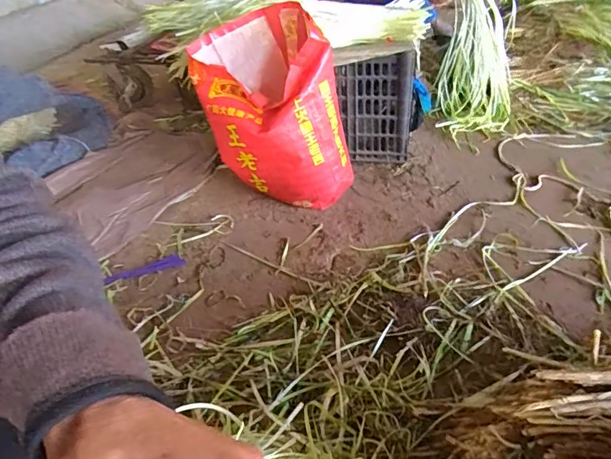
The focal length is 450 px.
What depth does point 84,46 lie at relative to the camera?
227.9cm

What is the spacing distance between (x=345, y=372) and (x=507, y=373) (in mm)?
242

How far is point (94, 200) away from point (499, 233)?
0.94m

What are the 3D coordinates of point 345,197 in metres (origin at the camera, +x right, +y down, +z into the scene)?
(0.098, -0.077, 1.087)

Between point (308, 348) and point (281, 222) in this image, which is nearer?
point (308, 348)

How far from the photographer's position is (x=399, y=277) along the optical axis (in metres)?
0.86

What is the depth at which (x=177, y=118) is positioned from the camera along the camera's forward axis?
62.19 inches

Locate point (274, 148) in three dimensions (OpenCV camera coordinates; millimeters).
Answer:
(-66, -172, 962)

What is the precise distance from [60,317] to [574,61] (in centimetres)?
164.1

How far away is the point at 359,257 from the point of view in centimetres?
91.9

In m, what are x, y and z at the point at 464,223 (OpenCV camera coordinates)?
(0.351, -0.014, 0.984)

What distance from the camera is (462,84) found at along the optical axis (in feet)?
4.78

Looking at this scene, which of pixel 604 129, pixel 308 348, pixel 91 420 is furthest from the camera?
pixel 604 129

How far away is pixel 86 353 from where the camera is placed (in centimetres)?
20.6

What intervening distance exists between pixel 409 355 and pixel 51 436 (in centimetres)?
60.1

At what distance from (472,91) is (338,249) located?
0.83 m

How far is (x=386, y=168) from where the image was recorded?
120.9 centimetres

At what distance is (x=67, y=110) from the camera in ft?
4.84

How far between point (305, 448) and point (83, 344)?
1.278ft

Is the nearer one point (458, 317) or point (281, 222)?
point (458, 317)

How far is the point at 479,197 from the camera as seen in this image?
42.05 inches

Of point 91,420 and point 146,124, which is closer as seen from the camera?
point 91,420

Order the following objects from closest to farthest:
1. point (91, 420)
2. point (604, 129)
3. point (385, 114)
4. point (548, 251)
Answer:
point (91, 420) → point (548, 251) → point (385, 114) → point (604, 129)
